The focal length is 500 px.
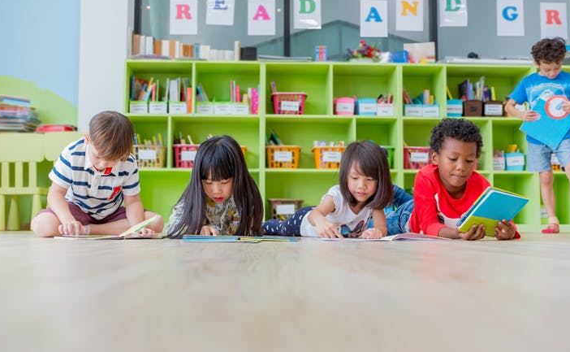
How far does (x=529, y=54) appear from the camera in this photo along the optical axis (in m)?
3.60

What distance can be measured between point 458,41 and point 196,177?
111 inches

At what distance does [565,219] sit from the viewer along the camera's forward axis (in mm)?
3426

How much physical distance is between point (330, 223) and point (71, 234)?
28.2 inches

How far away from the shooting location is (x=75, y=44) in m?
3.47

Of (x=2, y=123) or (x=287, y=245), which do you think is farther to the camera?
(x=2, y=123)

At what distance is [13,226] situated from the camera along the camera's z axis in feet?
9.90

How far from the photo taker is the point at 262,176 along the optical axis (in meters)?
3.14

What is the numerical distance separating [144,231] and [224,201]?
538 millimetres

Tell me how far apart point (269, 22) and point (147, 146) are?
4.12ft

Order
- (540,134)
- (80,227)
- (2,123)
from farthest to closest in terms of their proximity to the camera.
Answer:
(2,123) > (540,134) > (80,227)

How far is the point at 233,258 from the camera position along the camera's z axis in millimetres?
204

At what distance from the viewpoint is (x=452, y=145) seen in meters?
1.74

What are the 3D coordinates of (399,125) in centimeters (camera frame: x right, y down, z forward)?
(74, -33, 322)

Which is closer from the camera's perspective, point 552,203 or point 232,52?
point 552,203

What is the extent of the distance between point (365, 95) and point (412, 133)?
1.41 ft

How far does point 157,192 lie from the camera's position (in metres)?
3.39

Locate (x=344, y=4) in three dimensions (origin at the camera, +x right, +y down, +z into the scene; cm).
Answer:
(44, -126, 365)

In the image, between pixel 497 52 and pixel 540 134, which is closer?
pixel 540 134

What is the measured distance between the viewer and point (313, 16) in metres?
3.60

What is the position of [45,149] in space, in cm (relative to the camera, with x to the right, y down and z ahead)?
(-146, -16, 303)

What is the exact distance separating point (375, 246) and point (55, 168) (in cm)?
153

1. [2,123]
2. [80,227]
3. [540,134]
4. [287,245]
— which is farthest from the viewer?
[2,123]
